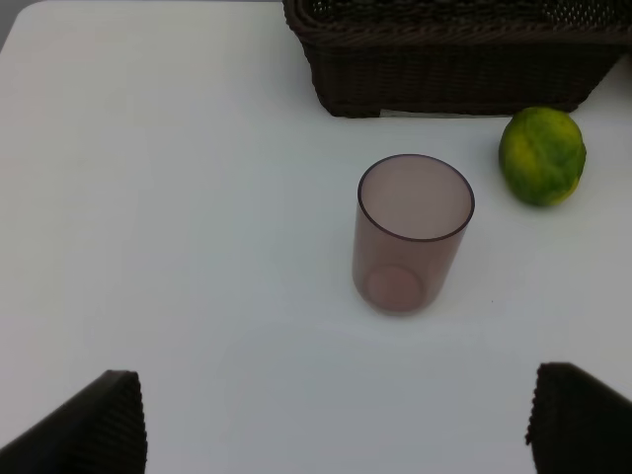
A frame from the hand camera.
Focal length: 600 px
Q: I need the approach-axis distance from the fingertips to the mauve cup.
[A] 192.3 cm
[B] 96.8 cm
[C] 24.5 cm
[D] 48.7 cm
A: C
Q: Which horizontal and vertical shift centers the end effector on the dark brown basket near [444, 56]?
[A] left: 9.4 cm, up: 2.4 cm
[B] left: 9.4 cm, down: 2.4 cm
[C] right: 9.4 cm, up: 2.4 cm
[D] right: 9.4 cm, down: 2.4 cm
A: C
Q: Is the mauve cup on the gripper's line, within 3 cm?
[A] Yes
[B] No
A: B
